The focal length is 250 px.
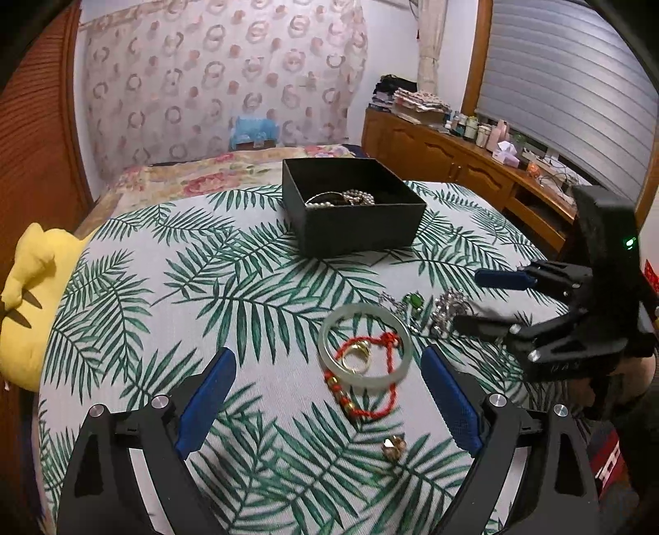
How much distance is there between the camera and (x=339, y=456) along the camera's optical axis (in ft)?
0.417

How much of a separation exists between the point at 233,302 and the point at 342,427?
0.128 metres

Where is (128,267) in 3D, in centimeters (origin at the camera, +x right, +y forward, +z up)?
(-21.5, 20.9, 1.4)

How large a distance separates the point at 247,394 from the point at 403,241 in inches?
8.47

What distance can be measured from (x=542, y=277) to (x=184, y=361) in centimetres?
30.0

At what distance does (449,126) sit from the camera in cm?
142.1

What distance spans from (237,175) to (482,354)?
1.158 meters

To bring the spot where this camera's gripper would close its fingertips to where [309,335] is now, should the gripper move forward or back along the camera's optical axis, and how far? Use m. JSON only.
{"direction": "forward", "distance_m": 0.056}

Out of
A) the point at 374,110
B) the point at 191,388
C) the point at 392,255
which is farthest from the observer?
the point at 374,110

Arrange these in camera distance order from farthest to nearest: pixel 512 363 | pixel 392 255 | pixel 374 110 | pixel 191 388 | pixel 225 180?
pixel 374 110, pixel 225 180, pixel 392 255, pixel 512 363, pixel 191 388

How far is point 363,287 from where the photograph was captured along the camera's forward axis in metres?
0.228

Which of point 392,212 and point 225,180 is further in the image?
point 225,180

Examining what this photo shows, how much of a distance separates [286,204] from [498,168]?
4.169 ft

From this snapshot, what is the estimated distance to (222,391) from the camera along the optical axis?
9.5cm

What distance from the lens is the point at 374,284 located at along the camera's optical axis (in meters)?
0.231

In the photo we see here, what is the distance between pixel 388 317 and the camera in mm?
202

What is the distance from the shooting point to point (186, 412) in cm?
6.5

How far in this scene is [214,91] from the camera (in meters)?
1.366

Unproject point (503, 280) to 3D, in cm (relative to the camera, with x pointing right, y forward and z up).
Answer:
(16.2, 19.6, -0.1)

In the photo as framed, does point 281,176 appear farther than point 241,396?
Yes

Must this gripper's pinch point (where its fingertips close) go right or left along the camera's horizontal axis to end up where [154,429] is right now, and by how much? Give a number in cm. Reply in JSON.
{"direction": "left", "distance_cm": 5.3}

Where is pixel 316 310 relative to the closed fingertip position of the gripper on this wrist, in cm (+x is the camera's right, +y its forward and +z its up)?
(-1.0, 7.4, 1.0)

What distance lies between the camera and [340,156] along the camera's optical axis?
1.310m

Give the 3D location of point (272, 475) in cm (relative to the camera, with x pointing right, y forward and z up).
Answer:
(-3.3, 11.3, -11.5)

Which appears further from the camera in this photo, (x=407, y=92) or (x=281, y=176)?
(x=407, y=92)

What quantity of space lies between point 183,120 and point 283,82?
0.833 meters

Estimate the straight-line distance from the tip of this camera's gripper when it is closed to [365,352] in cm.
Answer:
6.0
